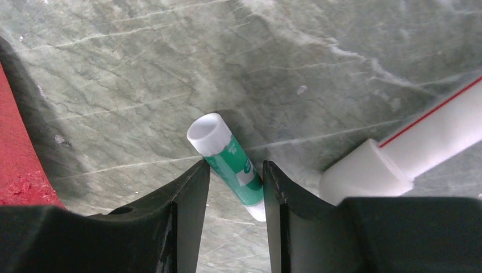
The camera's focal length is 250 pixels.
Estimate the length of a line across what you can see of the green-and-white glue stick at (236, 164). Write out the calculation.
Actual size ~ 1.9 cm
Endpoints: (221, 178), (247, 156)
Size in pixels = sqrt((247 - 221)**2 + (178 - 156)**2) = 34 px
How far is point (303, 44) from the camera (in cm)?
10.8
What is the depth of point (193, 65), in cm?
11.1
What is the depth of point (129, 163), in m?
0.15
